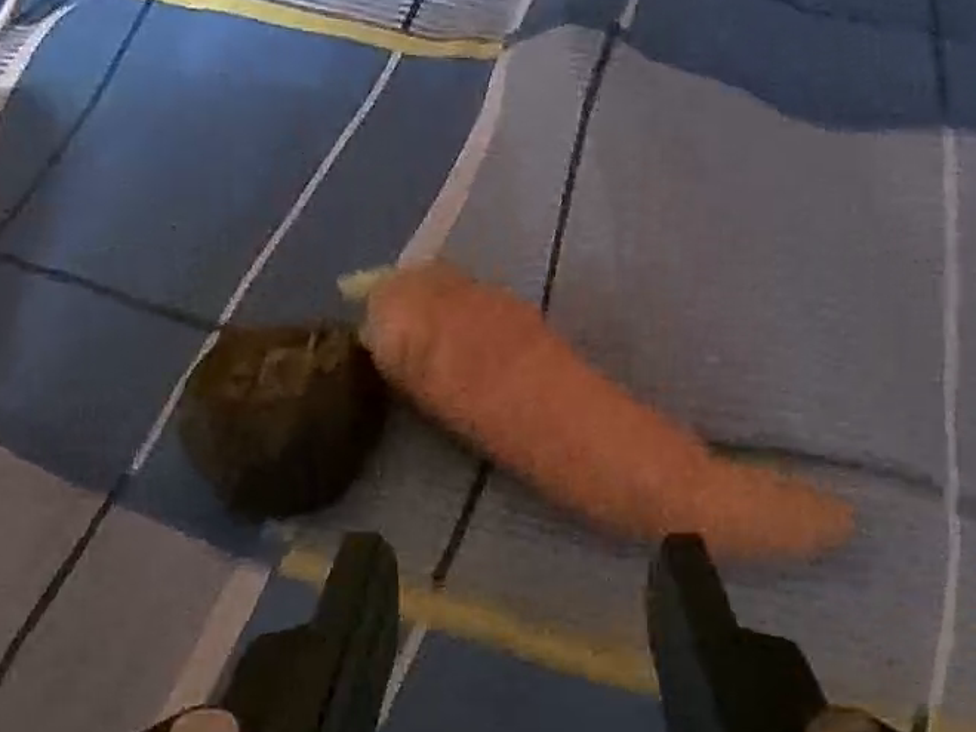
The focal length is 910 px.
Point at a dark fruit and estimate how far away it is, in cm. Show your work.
Position in the image: (283, 417)
Edges: (277, 324), (289, 517)
Size in pixels = √((289 − 277)² + (517 − 324)²) = 193 px
Real size ≈ 4.0 cm
Depth = focal length × real size / size in pixels = 910 × 4.0 / 193 = 18.9 cm
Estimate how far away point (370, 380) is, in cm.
17.9
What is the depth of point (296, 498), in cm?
17.3
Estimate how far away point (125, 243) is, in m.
0.233
